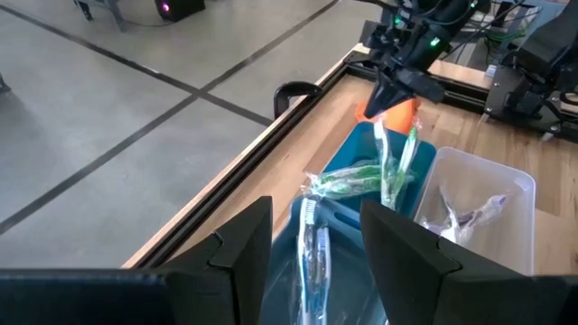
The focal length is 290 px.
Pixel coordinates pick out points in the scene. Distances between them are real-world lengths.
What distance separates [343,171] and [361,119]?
0.654ft

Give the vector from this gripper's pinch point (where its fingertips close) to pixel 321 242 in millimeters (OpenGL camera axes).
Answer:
(27, -76, -250)

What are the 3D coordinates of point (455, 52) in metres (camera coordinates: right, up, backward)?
(1.316, 0.894, -2.311)

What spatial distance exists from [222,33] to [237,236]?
3200 mm

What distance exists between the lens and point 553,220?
422 mm

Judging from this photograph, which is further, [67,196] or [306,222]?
[67,196]

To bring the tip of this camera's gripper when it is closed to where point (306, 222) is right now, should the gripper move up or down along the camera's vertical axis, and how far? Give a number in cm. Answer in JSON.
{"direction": "down", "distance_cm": 4.8}

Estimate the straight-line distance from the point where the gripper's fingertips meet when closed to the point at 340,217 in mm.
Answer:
257

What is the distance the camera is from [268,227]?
3.62 inches

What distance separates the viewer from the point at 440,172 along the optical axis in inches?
17.73

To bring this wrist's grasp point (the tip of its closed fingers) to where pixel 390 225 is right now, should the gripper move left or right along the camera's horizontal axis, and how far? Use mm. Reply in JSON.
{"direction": "right", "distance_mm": 18}

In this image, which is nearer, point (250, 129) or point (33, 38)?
point (250, 129)

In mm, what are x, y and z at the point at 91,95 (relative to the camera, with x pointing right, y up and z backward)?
(-1489, 521, -2164)

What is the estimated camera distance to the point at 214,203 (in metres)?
0.437

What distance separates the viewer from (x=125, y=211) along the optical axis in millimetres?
1445

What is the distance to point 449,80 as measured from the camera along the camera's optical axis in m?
0.649

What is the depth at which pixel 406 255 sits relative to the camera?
0.236ft

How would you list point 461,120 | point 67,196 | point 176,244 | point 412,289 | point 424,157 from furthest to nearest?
point 67,196
point 461,120
point 424,157
point 176,244
point 412,289

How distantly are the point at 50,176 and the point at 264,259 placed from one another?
201.6 cm

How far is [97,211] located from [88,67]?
1.639m

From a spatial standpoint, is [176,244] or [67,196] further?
[67,196]

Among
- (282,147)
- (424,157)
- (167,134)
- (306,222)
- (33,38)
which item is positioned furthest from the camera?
(33,38)

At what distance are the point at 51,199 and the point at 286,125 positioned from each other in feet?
5.148

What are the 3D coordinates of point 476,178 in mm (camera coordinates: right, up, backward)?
(281, -20, -439)

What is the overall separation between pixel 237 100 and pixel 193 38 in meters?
1.200

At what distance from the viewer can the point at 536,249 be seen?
0.392 metres

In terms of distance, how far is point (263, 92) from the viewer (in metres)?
2.181
